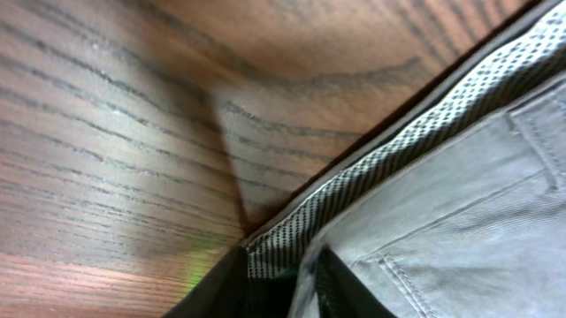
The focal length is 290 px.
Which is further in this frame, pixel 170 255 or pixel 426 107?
pixel 170 255

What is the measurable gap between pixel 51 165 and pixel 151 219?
0.030 m

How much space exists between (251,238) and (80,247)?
0.189 feet

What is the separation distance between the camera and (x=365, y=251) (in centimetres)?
10.2

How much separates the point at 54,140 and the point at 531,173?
12.3 cm

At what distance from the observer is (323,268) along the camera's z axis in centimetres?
8.5

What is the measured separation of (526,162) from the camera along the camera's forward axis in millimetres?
78

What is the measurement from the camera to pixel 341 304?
0.063 m

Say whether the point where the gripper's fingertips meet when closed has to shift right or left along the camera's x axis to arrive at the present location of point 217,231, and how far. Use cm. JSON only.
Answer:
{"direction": "left", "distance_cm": 2.2}

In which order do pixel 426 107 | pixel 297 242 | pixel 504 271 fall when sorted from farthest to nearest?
pixel 504 271 > pixel 297 242 > pixel 426 107

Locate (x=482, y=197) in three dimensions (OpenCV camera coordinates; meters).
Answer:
(0.061, 0.012, 0.088)

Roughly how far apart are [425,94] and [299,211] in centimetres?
4.7

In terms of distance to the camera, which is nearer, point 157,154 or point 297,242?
point 157,154

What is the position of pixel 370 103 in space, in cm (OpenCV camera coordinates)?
(2.0, -1.3, 6.6)

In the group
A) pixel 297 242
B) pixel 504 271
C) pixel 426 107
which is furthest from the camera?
pixel 504 271

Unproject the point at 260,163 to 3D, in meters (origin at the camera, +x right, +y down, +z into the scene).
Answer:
(-0.006, 0.001, 0.076)

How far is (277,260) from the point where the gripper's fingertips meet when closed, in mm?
9

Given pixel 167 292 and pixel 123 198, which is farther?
pixel 167 292

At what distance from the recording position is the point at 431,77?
2.47 inches

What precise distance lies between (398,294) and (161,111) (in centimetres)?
12.1

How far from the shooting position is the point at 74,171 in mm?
71

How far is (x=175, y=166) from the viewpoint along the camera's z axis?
7.4 cm

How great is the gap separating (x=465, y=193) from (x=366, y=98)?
0.048 m

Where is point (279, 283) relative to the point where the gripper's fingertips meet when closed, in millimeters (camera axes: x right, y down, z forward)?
(-1, 15, 17)

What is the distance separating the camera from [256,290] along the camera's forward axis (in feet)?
0.371

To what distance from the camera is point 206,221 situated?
93 millimetres

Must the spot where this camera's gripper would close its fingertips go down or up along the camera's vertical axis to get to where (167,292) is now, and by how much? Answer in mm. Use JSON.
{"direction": "down", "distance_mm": 27}
